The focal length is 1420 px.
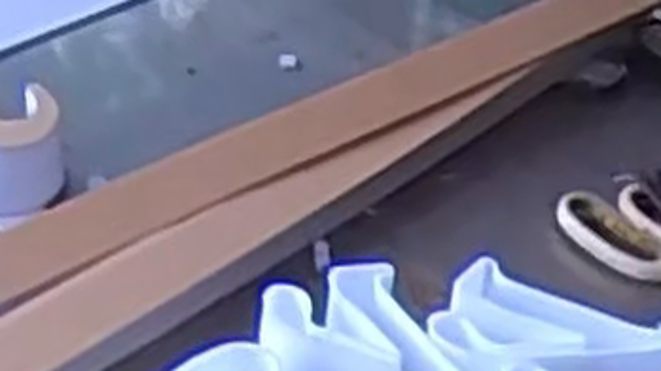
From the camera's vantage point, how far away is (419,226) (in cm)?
79.5

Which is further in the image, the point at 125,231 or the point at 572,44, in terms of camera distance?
the point at 572,44

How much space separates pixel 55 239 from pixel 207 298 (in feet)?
0.26

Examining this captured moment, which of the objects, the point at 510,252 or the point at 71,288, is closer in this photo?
the point at 71,288

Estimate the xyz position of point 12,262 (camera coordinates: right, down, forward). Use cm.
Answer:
(-15.3, 3.7, 68.5)

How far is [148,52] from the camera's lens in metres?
0.88

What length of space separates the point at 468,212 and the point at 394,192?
48mm

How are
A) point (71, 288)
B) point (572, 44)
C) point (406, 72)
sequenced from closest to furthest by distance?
1. point (71, 288)
2. point (406, 72)
3. point (572, 44)

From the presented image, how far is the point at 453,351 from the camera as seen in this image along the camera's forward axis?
63.9 centimetres

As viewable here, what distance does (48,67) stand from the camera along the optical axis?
2.785 feet

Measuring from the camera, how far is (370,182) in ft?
2.58

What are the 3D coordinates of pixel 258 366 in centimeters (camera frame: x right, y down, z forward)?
(-3.1, 7.8, 61.6)

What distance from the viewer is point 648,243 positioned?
77.7 cm

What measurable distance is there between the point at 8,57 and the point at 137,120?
0.09 metres

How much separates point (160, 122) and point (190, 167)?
0.14 metres

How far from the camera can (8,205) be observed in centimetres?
73.9

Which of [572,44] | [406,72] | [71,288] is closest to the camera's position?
[71,288]

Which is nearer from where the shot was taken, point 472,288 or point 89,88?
point 472,288

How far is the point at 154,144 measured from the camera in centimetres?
87.6

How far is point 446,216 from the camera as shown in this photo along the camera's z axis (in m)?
0.81

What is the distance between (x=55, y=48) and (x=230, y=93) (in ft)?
0.36

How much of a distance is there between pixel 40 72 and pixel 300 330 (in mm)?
299

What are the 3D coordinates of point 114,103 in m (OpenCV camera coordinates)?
(-0.132, -0.050, 0.864)
